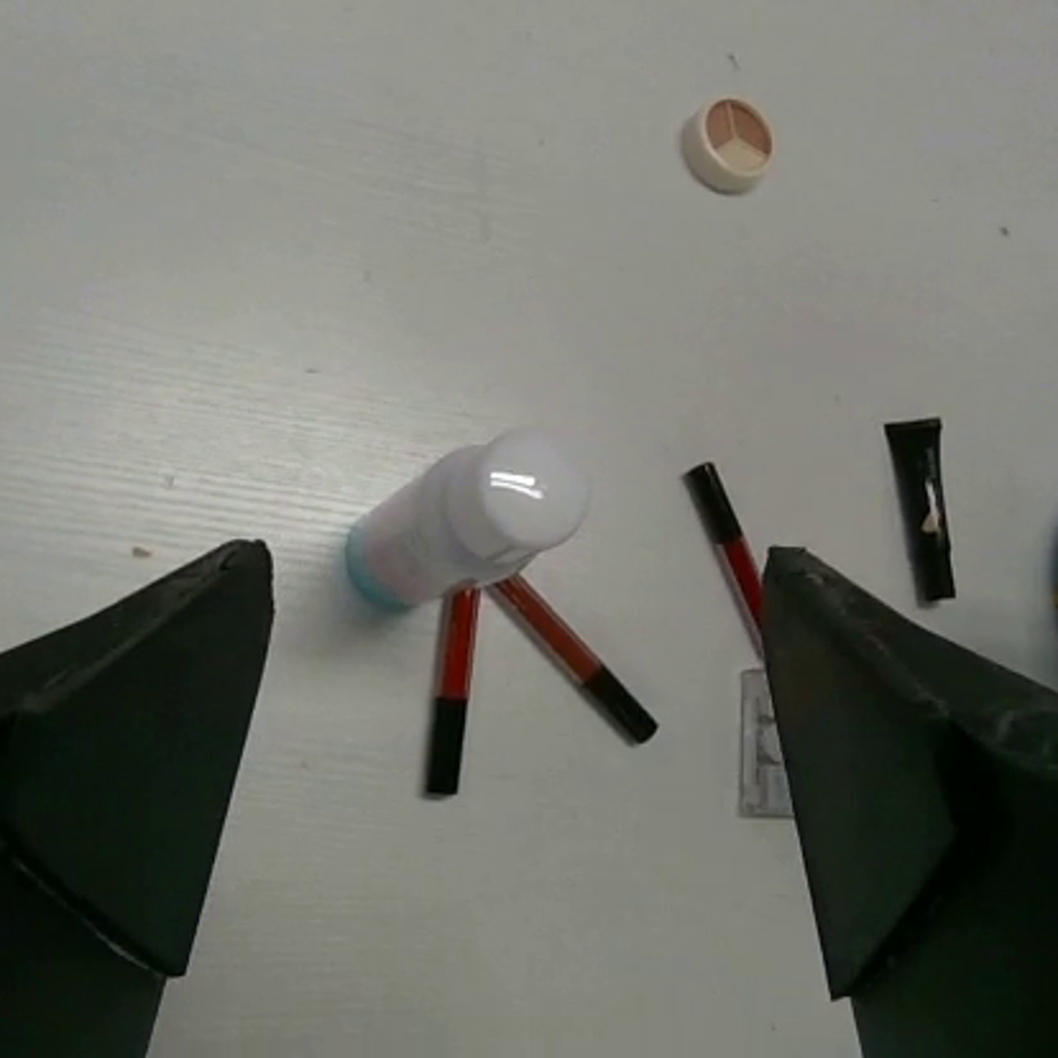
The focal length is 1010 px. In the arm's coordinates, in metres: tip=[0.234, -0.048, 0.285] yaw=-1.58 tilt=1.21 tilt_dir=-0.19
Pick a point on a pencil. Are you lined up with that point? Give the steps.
Pencil: pixel (599, 686)
Going straight down, the gripper lands at: (243, 677)
Error right in the picture ~ 0.150 m
Error up in the picture ~ 0.000 m
Picture right, in the arm's axes = (cos(yaw), sin(yaw)) = (cos(-1.58), sin(-1.58)) = (-0.009, -1.000)
Picture up, in the arm's axes = (-sin(yaw), cos(yaw)) = (1.000, -0.009)
Move = error right * picture right + error up * picture up = 0.150 * (-0.009, -1.000) + 0.000 * (1.000, -0.009) = (-0.001, -0.150) m
Goal = tip + move = (0.234, -0.048) + (-0.001, -0.150) = (0.233, -0.198) m
Distance to move = sqrt((-0.001)**2 + (-0.150)**2) = 0.150 m
Lined up (within 0.02 m)? 0.150 >= 0.02, so no
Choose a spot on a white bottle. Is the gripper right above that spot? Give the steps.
White bottle: pixel (502, 502)
Going straight down, the gripper lands at: (243, 677)
Error right in the picture ~ 0.047 m
Error up in the picture ~ 0.041 m
Picture right, in the arm's axes = (cos(yaw), sin(yaw)) = (cos(-1.58), sin(-1.58)) = (-0.009, -1.000)
Picture up, in the arm's axes = (-sin(yaw), cos(yaw)) = (1.000, -0.009)
Move = error right * picture right + error up * picture up = 0.047 * (-0.009, -1.000) + 0.041 * (1.000, -0.009) = (0.041, -0.047) m
Goal = tip + move = (0.234, -0.048) + (0.041, -0.047) = (0.275, -0.095) m
Distance to move = sqrt(0.041**2 + (-0.047)**2) = 0.062 m
Lined up (within 0.02 m)? 0.062 >= 0.02, so no
